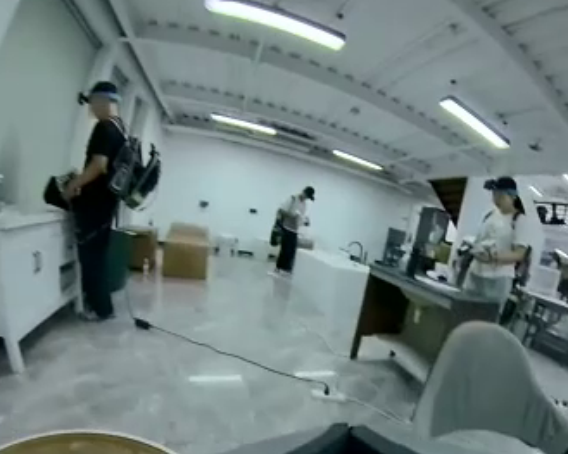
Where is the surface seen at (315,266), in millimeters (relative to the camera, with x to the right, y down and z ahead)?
(381, 491, 3286)

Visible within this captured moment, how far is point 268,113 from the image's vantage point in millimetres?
5004

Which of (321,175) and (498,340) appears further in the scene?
(321,175)

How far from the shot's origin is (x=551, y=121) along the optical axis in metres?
2.264

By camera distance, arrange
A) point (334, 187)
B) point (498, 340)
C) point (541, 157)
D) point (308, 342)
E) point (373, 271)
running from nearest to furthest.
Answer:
1. point (498, 340)
2. point (373, 271)
3. point (308, 342)
4. point (541, 157)
5. point (334, 187)

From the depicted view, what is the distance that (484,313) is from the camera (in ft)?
3.565

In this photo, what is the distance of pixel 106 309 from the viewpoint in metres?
1.971

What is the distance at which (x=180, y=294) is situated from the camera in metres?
2.827

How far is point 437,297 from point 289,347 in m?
1.206

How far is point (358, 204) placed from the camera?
5.767 metres

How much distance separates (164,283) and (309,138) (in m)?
4.056

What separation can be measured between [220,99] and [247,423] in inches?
198.69

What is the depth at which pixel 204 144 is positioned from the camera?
567.0cm

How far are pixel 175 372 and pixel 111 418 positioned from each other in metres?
0.481

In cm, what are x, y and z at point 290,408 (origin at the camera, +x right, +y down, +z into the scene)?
(-0.2, 92.1, 114.9)

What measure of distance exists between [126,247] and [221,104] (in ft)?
10.657

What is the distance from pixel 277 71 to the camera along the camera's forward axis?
373.4 centimetres

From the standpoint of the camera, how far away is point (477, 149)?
4029mm

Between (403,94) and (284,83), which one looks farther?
(284,83)

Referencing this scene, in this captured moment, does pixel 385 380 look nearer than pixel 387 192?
Yes

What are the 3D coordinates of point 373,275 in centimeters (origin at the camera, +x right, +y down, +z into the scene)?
(60.8, 31.6, 170.6)

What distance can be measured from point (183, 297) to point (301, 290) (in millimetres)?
1579

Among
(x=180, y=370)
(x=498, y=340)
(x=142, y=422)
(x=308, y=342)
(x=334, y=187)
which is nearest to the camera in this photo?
(x=498, y=340)
